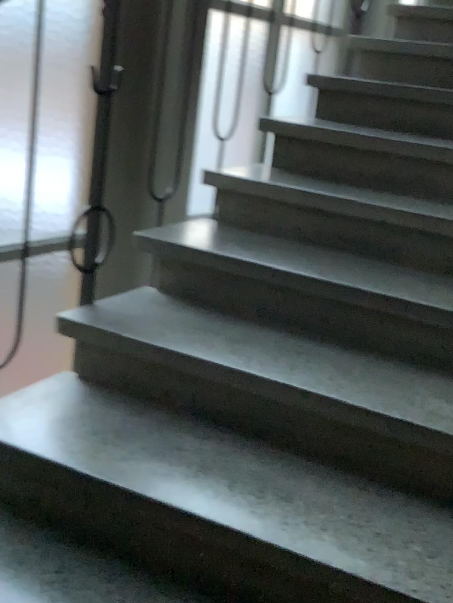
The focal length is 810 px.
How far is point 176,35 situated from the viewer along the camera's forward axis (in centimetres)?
264

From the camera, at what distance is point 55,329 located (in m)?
2.13

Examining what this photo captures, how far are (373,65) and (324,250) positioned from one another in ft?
3.79

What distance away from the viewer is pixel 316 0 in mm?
3611

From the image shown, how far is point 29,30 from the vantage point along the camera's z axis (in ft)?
6.64

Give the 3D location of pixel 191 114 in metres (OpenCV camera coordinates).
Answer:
(-0.12, -0.63, 2.69)

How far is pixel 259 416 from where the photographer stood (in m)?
1.82

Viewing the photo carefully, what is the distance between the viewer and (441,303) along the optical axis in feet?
6.22

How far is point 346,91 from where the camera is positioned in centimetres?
297

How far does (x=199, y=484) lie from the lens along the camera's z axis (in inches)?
63.3

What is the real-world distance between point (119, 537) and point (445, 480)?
647mm

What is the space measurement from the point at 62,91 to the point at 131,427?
0.81 metres

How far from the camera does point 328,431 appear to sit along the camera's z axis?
1.72 meters

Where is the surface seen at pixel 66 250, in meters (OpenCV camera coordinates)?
(-0.49, -0.16, 2.53)

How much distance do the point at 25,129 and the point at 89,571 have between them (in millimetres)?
934

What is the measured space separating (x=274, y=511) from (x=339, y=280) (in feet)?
2.06

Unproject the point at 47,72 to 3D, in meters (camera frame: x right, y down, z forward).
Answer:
(-0.43, -0.54, 1.91)
